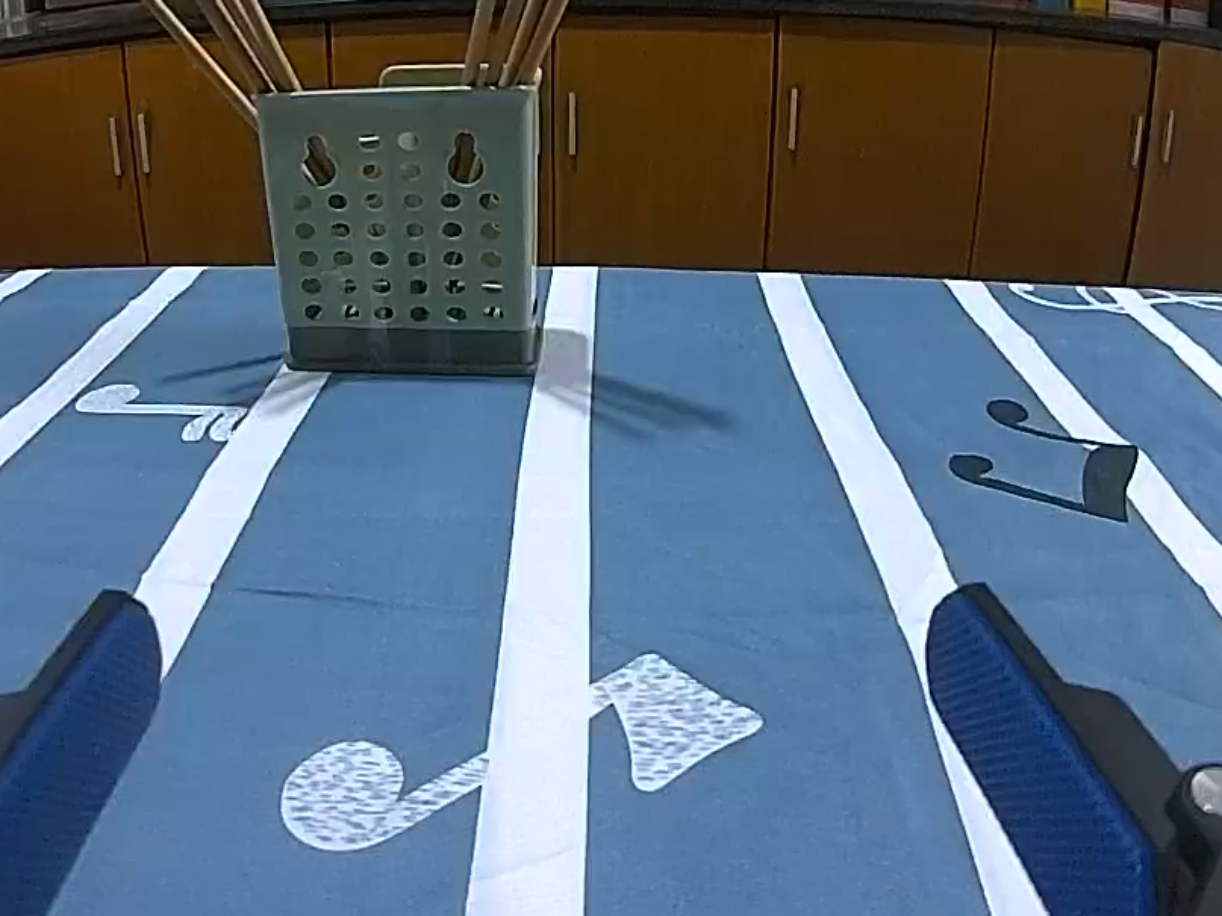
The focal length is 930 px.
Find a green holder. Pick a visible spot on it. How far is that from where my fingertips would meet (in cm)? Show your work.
Where the fingertips would meet: pixel (553, 599), depth ≈ 12.9 cm
Green holder: pixel (402, 191), depth ≈ 42.5 cm
Forward = object depth - fingertip depth = 42.5 - 12.9 = 29.6 cm
Right of the fingertips ≈ -6.8 cm
Down from the fingertips ≈ -10.7 cm
Straight-line distance = sqrt(forward^2 + right^2 + down^2) = sqrt(29.6^2 + (-6.8)^2 + (-10.7)^2) = 32.2 cm
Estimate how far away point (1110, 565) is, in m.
0.302
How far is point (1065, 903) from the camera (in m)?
0.070
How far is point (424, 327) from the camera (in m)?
0.455
